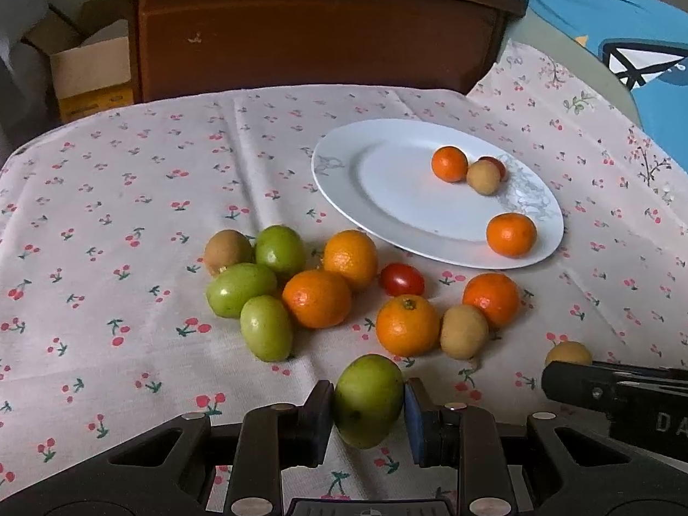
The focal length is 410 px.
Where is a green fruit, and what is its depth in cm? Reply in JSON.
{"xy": [367, 401], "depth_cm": 13.8}
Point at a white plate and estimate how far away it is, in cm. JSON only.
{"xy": [372, 187], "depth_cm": 29.5}
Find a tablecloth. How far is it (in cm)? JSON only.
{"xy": [99, 198], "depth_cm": 24.8}
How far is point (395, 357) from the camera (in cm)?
19.9
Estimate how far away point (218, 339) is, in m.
0.19
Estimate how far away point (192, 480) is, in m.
0.07
